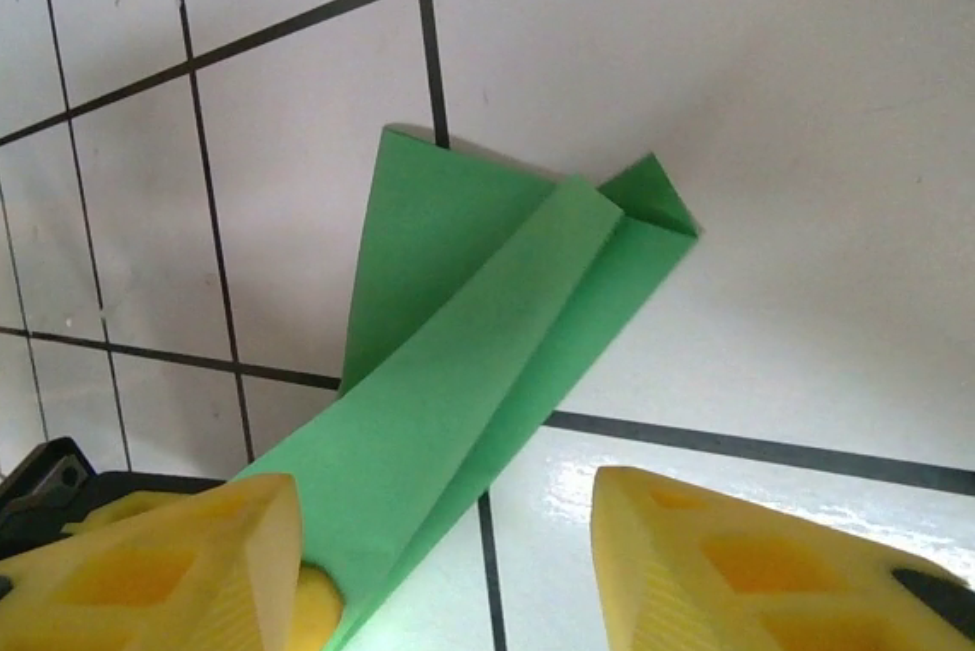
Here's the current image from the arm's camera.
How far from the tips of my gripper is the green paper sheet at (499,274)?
approx. 57 mm
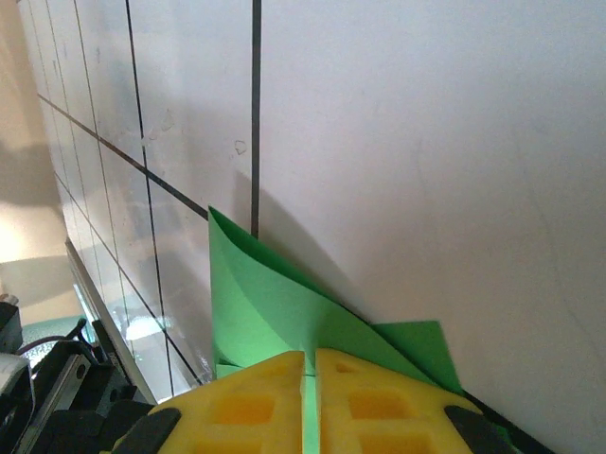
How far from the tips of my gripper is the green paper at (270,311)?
approx. 19 mm
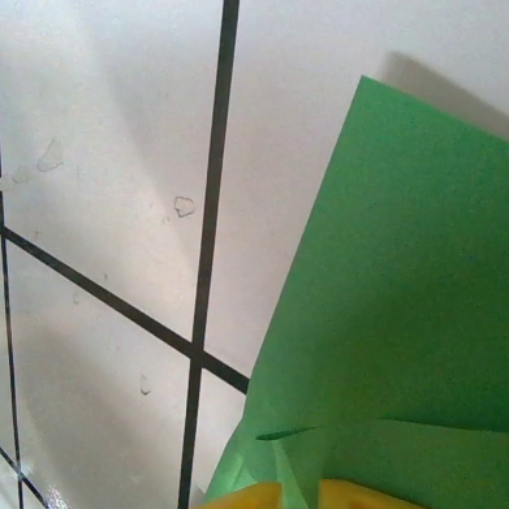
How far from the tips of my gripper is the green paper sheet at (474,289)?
approx. 51 mm
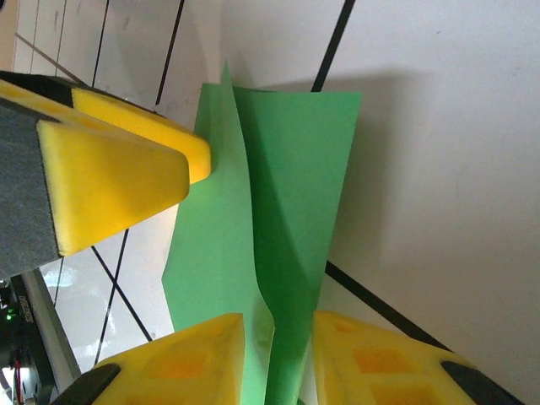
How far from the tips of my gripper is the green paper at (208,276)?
approx. 59 mm
